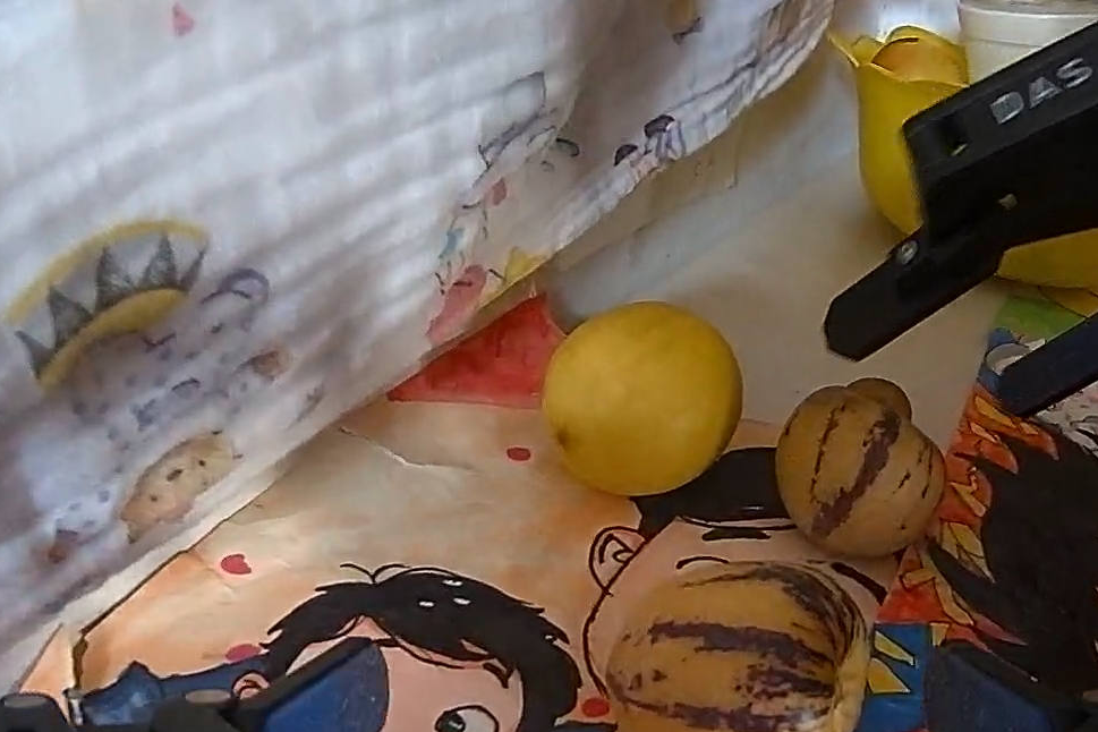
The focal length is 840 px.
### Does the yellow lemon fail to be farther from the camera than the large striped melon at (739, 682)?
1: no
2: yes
1

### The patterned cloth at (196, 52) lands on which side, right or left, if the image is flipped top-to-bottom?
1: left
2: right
1

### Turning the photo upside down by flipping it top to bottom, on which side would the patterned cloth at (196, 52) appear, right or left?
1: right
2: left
2

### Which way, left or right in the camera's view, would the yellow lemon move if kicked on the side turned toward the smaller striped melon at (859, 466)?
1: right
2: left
2

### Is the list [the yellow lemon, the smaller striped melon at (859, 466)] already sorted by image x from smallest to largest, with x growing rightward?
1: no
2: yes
2

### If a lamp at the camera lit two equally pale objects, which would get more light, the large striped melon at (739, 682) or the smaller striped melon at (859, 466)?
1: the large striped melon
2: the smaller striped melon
1

